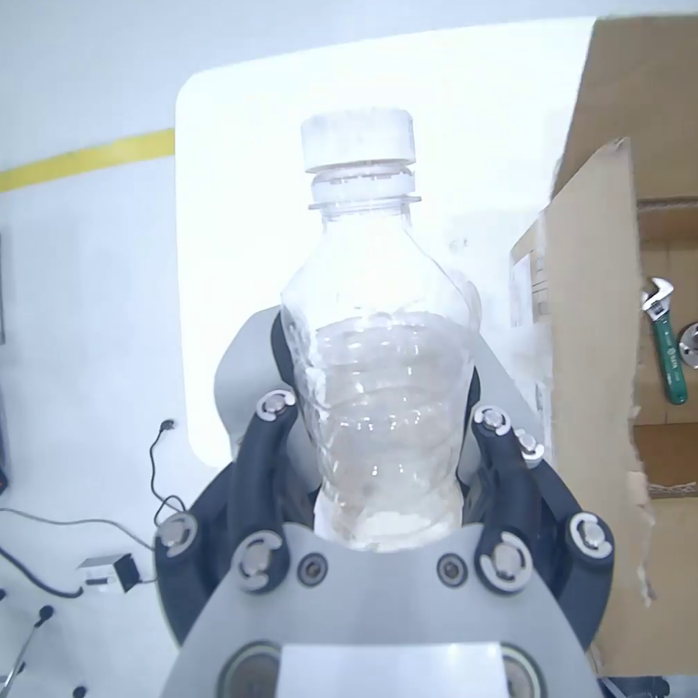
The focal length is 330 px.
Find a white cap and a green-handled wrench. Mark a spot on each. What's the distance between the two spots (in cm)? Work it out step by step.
White cap: at (372, 134), depth ≈ 8.4 cm
Green-handled wrench: at (656, 305), depth ≈ 38.2 cm
Difference across the image ≈ 33.0 cm
Depth difference = 38.2 − 8.4 = 29.8 cm
Total distance = √(difference across the image² + depth difference²) = √(33.0² + 29.8²) = 44.5 cm
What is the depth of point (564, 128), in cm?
39.6
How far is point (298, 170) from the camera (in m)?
0.452
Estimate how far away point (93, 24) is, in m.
1.293
